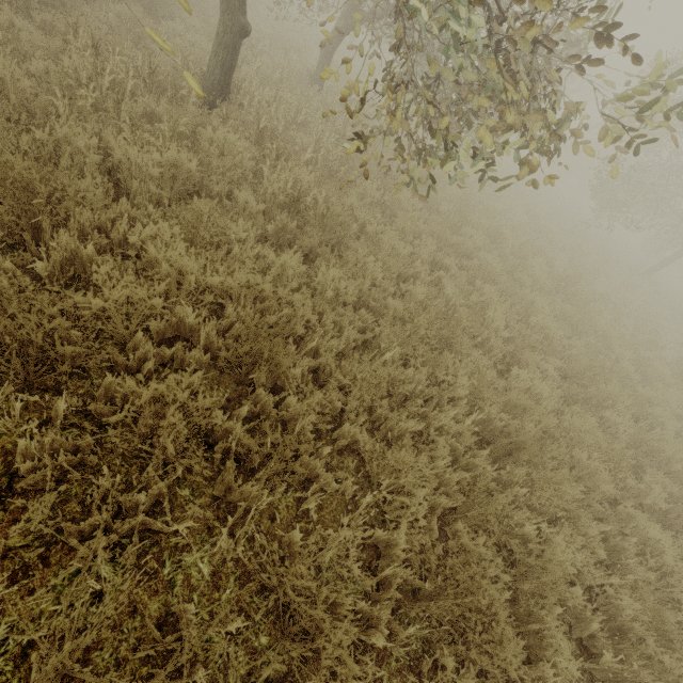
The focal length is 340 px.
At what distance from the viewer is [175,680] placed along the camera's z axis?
1.86m

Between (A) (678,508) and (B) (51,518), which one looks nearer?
(B) (51,518)

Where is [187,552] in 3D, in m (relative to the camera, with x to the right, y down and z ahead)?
(-1.03, 1.41, 2.29)

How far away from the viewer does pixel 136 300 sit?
2674 mm

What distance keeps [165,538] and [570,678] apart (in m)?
3.44

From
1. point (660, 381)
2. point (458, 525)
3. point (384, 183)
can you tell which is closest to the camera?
point (458, 525)

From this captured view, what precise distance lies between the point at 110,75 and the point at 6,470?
214 inches

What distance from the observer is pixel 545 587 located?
2.91 metres

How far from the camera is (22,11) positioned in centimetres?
550

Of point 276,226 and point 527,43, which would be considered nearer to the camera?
point 527,43

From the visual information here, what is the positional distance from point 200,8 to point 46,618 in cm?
1439

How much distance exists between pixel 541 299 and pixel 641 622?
5.23m

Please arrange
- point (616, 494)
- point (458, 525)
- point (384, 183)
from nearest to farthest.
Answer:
1. point (458, 525)
2. point (616, 494)
3. point (384, 183)

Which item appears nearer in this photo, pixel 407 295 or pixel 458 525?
pixel 458 525

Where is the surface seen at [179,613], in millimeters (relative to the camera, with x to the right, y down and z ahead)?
(-965, 1622, 2039)

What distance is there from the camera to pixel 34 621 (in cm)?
181

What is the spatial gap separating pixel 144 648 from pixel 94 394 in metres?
1.69

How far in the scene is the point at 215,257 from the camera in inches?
152

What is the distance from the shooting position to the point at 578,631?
321 cm

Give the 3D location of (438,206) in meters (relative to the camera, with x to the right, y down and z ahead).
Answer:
(2.41, -3.37, 8.52)

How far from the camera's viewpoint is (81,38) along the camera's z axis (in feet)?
17.1

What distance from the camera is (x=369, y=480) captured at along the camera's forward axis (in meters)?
3.28

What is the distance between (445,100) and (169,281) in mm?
3136
